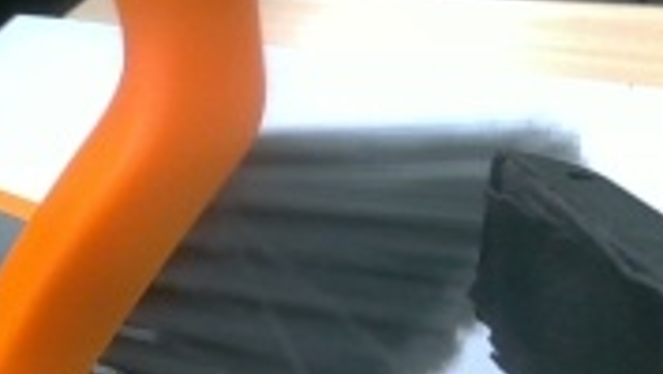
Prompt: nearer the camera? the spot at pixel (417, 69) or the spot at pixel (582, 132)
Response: The spot at pixel (582, 132)

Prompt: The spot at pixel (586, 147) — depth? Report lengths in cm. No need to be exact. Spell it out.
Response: Thirty-five centimetres

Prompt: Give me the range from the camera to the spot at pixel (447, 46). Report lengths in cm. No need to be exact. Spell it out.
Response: Forty-five centimetres

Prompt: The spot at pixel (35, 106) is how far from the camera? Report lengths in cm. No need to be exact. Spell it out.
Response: Forty-five centimetres

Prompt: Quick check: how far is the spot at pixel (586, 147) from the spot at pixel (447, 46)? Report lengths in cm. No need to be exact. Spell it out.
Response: Twelve centimetres

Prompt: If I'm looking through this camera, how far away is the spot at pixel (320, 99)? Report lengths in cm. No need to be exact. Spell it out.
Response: Forty centimetres

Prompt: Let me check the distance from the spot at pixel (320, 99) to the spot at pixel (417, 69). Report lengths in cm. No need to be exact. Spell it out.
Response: Five centimetres

